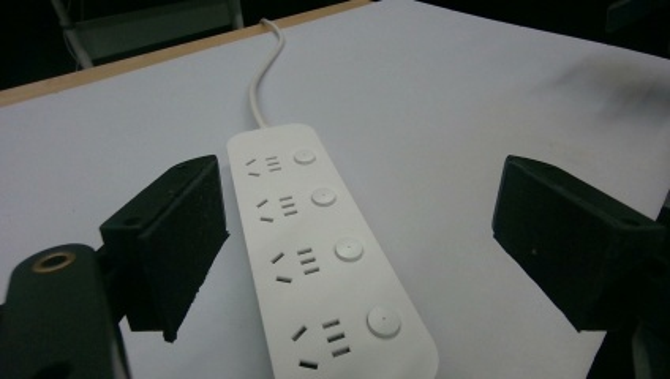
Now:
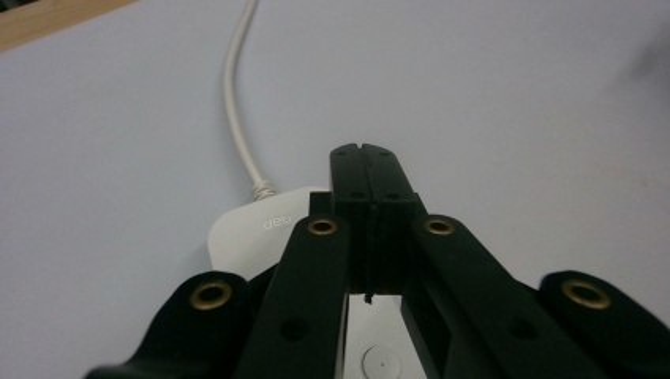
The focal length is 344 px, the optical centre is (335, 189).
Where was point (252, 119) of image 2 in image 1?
[266, 109]
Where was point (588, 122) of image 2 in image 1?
[515, 114]
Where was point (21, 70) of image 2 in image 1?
[121, 86]
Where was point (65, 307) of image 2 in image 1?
[134, 191]
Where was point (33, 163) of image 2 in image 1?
[123, 128]
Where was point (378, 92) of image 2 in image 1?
[357, 97]
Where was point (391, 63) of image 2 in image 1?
[370, 83]
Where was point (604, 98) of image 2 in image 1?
[531, 101]
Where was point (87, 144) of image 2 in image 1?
[157, 120]
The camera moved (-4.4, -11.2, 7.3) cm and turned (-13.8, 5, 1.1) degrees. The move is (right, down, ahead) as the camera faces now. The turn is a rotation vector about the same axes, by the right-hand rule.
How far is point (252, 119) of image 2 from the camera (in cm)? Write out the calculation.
Match in image 1: (266, 109)
Lens distortion: small
Corrected for the turn = (266, 109) rotated by (13.8, -5, -1.1) degrees = (223, 13)
Disparity in y = 13 - 119 = -106 px
Pixels from centre = 13 - 189 = -176 px
Depth = (focal length * move down - pixels from centre * move ahead) / disparity = (344 * (-11.2) - (-176) * 7.3) / (-106) = (-3852.8 - (-1284.8)) / (-106) = -2568 / (-106) = 24.2 cm
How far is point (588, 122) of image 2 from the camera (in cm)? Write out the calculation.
Match in image 1: (515, 114)
Lens distortion: small
Corrected for the turn = (515, 114) rotated by (13.8, -5, -1.1) degrees = (489, 22)
Disparity in y = 22 - 122 = -100 px
Pixels from centre = 22 - 189 = -167 px
Depth = (focal length * move down - pixels from centre * move ahead) / disparity = (344 * (-11.2) - (-167) * 7.3) / (-100) = (-3852.8 - (-1219.1)) / (-100) = -2633.7 / (-100) = 26.3 cm
